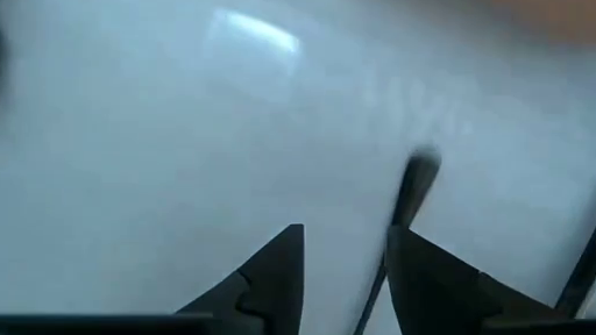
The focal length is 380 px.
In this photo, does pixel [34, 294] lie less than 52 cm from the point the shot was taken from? Yep.
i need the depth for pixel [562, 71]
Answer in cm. 18.8
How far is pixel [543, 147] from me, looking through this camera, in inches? 7.6
